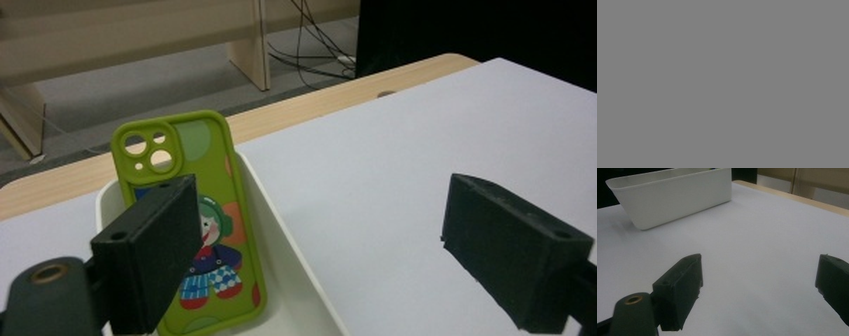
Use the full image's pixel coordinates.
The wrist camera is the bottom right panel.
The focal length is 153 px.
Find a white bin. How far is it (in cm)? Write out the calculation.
Pixel: (677, 192)
Edges: (621, 205), (731, 187)
Apparent span = √((731 - 621)² + (205 - 187)²) = 111 px
Real span ≈ 27.2 cm
Depth = focal length × real span / apparent span = 153 × 27.2 / 111 = 37.5 cm
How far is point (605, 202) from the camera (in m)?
0.591
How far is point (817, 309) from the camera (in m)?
0.187
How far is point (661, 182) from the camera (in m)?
0.331
